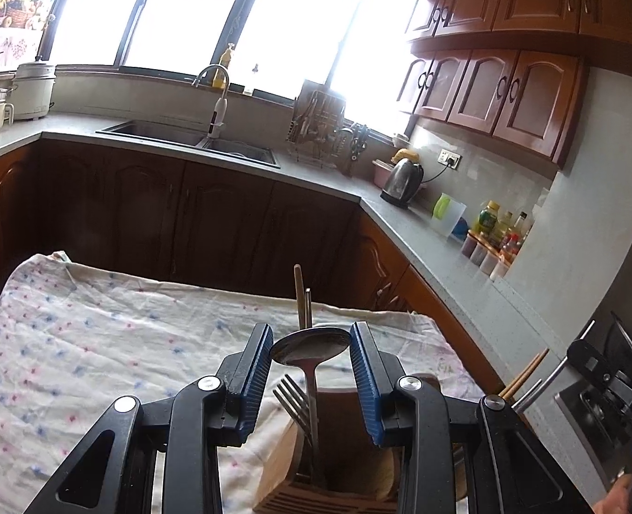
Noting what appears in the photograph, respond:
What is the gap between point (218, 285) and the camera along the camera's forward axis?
4.121 ft

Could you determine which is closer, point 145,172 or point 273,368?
point 273,368

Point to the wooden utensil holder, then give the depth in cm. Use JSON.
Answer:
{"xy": [337, 497], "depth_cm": 14.2}

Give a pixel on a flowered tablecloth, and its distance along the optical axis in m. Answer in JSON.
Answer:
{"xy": [89, 348], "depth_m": 0.257}

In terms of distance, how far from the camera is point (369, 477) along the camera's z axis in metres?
0.164

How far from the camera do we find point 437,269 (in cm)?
75.0

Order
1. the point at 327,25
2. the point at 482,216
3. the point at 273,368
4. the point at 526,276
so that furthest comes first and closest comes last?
the point at 327,25 > the point at 482,216 > the point at 526,276 > the point at 273,368

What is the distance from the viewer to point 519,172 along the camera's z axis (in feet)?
3.281

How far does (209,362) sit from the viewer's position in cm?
32.5

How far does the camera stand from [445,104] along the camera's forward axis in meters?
1.109

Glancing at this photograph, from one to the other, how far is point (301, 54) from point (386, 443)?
73.46 inches

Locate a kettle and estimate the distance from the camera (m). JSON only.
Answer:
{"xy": [405, 179], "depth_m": 1.242}

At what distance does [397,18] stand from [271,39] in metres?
0.840

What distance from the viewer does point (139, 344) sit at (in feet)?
0.980

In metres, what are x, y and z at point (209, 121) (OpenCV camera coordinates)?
(-0.565, -0.727, 1.350)

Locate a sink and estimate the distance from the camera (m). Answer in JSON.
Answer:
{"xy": [192, 137], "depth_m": 1.221}

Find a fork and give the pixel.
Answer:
[292,399]

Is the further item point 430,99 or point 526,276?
point 430,99

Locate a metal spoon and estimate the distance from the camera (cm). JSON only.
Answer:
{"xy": [310, 352], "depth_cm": 10.7}

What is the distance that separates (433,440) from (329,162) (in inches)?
60.58

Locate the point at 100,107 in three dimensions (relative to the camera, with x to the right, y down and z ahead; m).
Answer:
(-1.219, -0.852, 1.131)

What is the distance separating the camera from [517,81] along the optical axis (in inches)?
28.36

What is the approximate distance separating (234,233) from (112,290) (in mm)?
821
